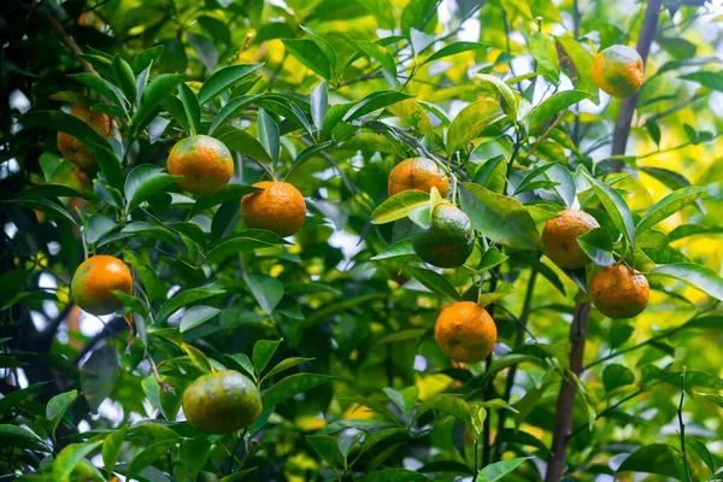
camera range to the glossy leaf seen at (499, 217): 95 cm
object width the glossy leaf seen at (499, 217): 3 cm
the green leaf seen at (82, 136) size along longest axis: 8 cm
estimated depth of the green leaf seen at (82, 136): 99 cm
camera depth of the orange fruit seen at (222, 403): 88 cm
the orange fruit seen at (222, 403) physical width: 5 cm
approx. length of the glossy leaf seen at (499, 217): 7 cm
